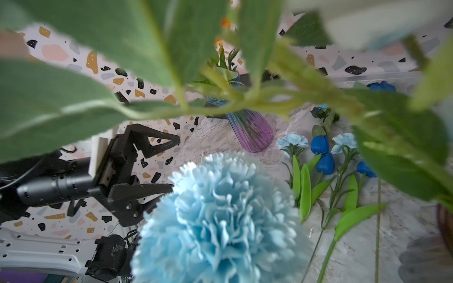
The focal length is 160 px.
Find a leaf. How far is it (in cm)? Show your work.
Pixel: (356, 215)
Edge pixels: (335, 230), (371, 204)
Span in pixels = √((371 - 335)² + (230 - 204)²) = 44 px
Actual span ≈ 7.2 cm
Depth = focal length × actual span / span in pixels = 160 × 7.2 / 44 = 26.2 cm
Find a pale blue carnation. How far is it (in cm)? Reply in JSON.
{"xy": [205, 238], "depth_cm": 6.8}
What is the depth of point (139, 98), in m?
0.712
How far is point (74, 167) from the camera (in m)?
0.214
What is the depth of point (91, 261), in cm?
39.0
